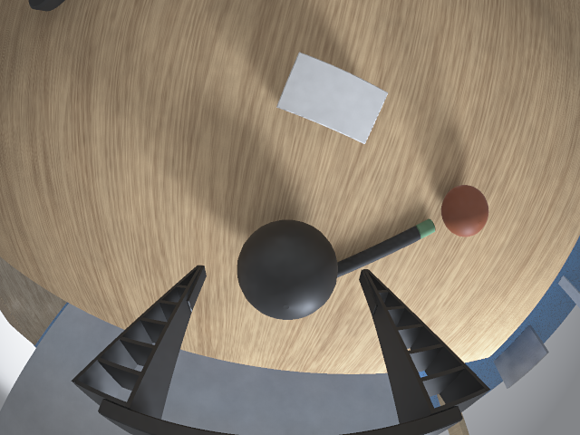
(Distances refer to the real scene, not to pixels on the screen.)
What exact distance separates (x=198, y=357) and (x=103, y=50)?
65.9 centimetres

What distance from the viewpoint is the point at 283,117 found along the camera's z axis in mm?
144

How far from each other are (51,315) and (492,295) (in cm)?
188.4

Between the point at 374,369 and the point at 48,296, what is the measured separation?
5.426 feet

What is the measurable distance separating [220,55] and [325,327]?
26.1 cm

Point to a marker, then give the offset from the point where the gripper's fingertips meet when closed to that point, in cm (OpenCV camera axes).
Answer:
(385, 247), offset (7.8, -0.8, 4.6)

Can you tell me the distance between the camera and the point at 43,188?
0.538 ft

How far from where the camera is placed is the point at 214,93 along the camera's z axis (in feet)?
0.446

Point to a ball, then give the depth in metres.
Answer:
(287, 269), 0.124 metres

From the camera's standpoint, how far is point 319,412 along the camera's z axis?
454 millimetres

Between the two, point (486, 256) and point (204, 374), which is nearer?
point (486, 256)

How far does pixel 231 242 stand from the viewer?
0.613 feet

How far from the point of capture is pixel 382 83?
131 millimetres

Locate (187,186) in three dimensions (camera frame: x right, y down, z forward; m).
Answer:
(-0.076, -0.023, 0.165)

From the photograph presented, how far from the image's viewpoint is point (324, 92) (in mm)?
104

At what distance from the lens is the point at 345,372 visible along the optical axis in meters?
0.288

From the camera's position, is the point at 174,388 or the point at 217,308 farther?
the point at 174,388

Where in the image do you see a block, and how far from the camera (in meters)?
(332, 97), 0.105 meters

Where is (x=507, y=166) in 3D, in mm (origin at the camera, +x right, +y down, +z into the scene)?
(196, -46, 149)

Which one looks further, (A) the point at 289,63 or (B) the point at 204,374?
(B) the point at 204,374
